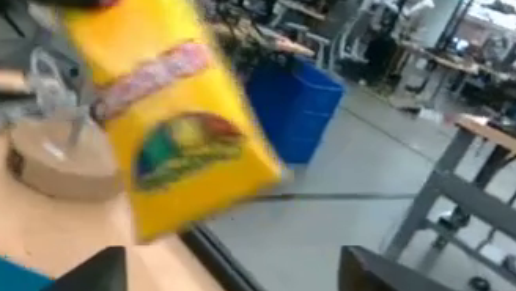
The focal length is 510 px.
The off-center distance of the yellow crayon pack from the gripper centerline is 1.3 cm to the left.
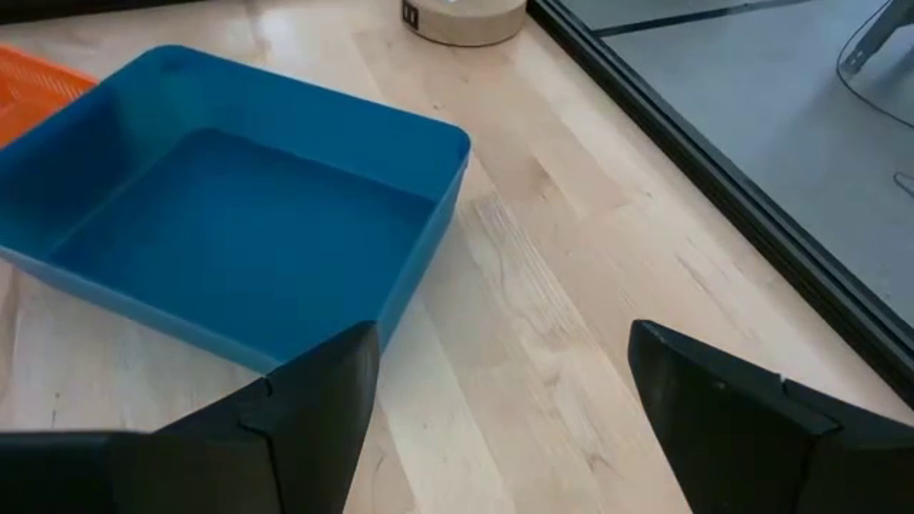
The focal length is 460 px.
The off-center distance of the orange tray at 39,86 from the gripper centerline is 33.5 cm to the left.
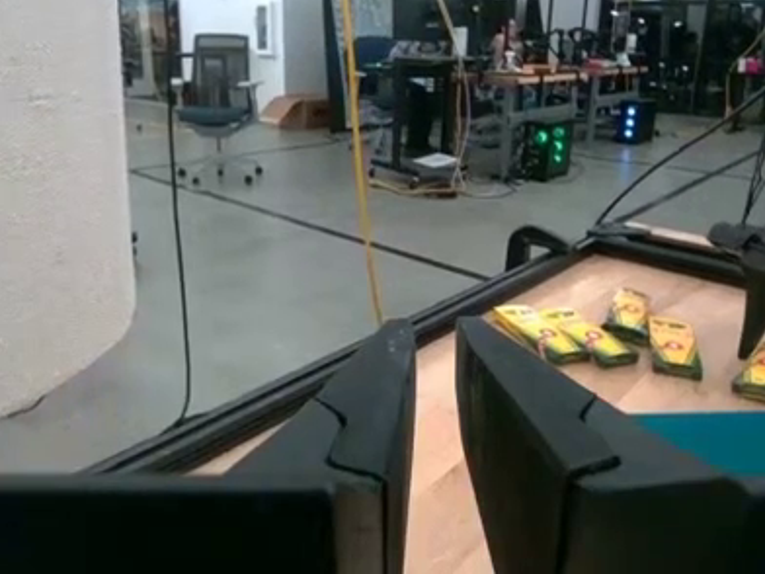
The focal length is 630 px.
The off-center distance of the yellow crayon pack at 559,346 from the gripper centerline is 14.4 cm to the right.
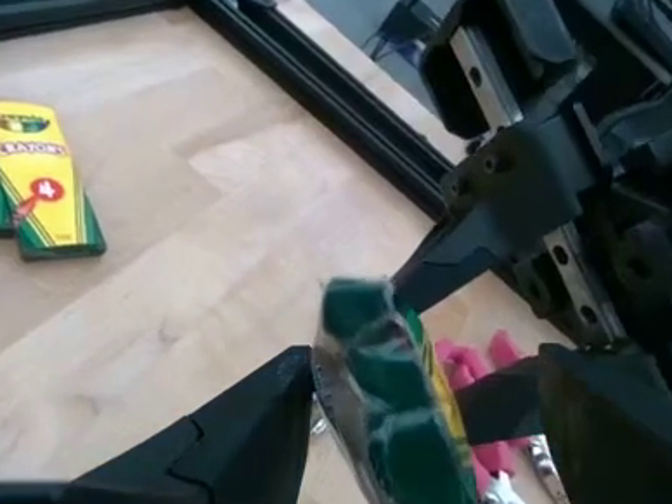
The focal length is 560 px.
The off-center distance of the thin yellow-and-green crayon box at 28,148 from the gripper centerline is 18.6 cm to the left.
